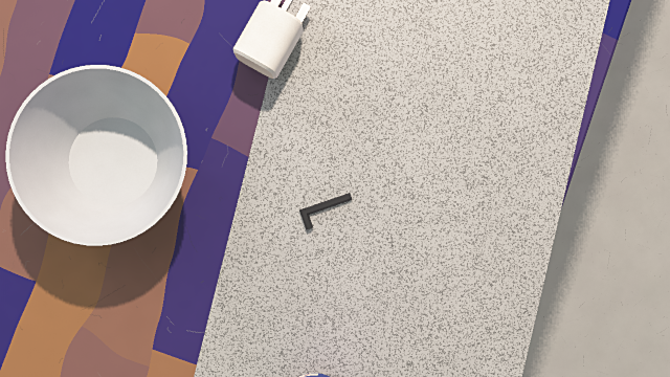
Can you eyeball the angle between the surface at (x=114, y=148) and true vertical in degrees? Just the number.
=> 90
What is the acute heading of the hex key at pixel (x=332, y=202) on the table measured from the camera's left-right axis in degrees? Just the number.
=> 19
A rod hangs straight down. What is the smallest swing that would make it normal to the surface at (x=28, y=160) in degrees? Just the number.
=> 65
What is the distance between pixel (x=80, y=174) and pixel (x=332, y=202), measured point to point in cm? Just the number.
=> 19.2
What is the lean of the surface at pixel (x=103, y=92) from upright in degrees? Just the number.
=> 28
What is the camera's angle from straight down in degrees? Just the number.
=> 3
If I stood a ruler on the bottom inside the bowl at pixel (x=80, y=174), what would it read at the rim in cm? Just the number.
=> 5.8
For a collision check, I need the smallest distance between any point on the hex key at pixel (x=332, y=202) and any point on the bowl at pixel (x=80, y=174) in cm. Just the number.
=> 9.7
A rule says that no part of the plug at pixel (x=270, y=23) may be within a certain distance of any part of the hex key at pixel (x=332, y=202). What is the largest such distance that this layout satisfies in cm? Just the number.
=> 10.0
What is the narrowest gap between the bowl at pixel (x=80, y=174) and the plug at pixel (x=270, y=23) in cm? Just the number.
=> 6.3
